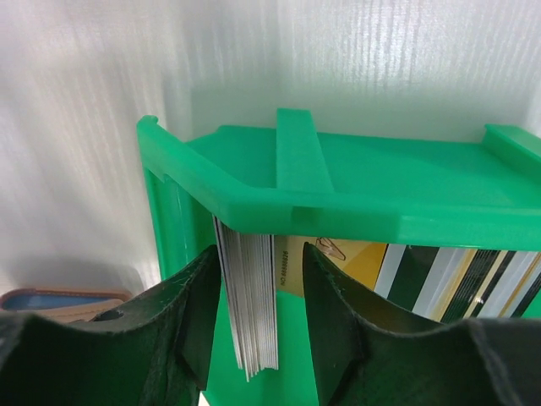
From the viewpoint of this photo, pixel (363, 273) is 167 mm away.
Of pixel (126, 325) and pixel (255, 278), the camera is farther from pixel (255, 278).
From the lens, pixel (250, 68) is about 135 mm away.
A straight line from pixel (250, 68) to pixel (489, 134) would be 106 mm long.
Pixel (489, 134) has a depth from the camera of 141 mm.
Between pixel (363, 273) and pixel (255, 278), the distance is 58 mm.
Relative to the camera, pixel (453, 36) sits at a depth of 128 mm.
